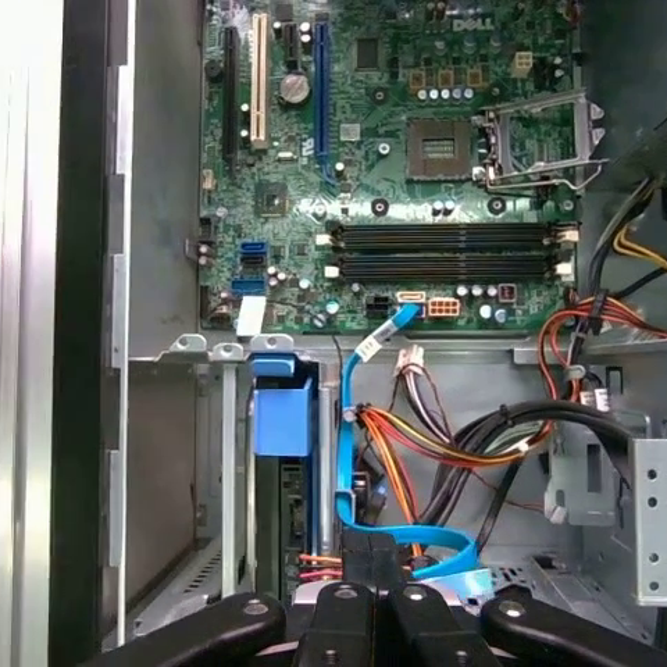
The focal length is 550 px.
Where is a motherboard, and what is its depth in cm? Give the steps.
Location: (398, 146)
Endpoints: (203, 167), (594, 167)
Apparent size = 594 - 203 = 391 px
True size ~ 24.6 cm
Distance = focal length * true size / apparent size = 550 * 24.6 / 391 = 34.6 cm
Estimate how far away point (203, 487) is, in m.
0.37
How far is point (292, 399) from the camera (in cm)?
21.6
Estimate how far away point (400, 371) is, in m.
0.35
